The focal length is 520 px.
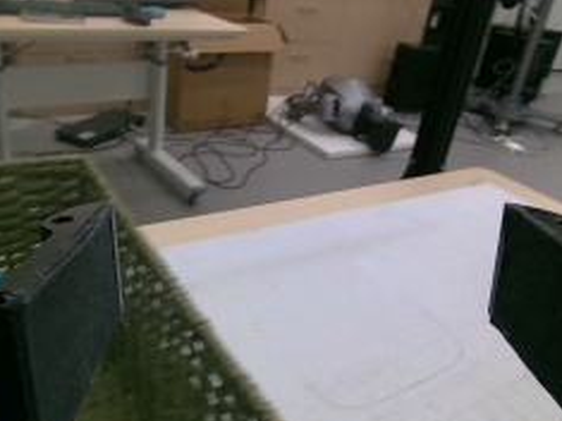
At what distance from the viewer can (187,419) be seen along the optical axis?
0.246 meters

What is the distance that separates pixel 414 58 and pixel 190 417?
10.575 ft

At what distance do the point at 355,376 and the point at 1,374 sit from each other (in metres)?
0.343

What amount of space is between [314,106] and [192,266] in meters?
2.370

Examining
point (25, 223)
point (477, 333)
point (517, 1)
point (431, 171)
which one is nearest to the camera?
point (25, 223)

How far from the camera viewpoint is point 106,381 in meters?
0.329

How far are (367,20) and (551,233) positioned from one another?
135.16 inches

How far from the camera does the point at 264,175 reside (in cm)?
221.2

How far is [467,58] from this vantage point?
57.57 inches

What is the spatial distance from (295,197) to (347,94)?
866mm

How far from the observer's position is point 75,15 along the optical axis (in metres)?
1.460

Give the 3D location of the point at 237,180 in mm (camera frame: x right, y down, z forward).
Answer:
(-181, -124, 2148)

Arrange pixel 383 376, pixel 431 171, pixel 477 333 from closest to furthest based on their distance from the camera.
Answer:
pixel 383 376, pixel 477 333, pixel 431 171

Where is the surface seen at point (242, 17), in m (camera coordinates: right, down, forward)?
(-0.200, -0.993, 2.663)

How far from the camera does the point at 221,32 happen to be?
161.0 centimetres

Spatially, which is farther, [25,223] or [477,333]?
[477,333]

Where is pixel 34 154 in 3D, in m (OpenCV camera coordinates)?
(-1.008, -0.230, 2.072)

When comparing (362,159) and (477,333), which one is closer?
(477,333)

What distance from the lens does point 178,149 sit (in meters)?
2.350

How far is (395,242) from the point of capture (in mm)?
563

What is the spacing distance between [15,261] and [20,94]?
5.252ft

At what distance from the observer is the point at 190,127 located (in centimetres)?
255.6

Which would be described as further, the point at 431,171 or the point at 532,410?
the point at 431,171
